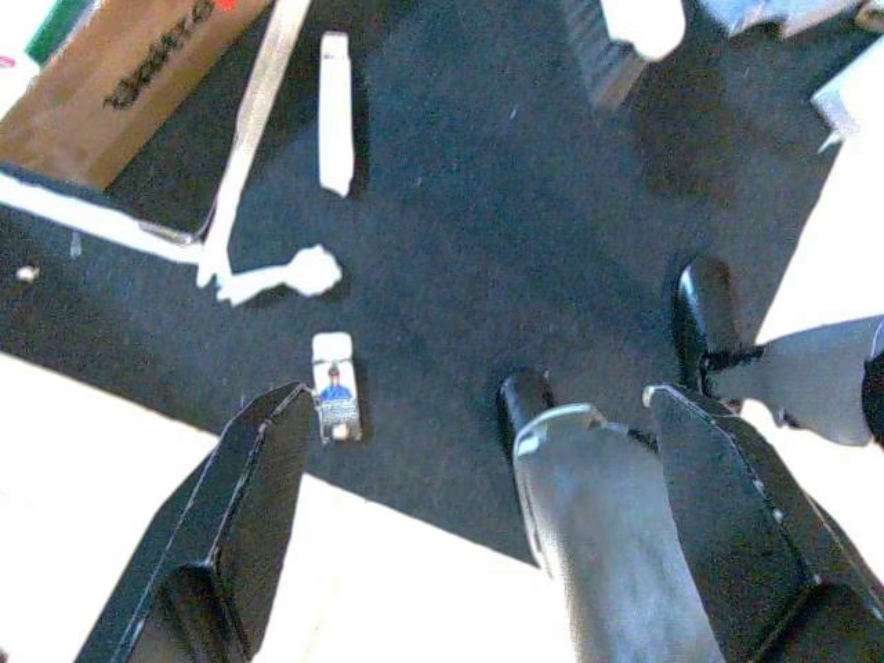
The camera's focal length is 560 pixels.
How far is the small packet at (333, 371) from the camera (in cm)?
65.9
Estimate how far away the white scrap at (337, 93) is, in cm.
61.6
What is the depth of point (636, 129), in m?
0.64
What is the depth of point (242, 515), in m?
0.07
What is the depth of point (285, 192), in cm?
64.9
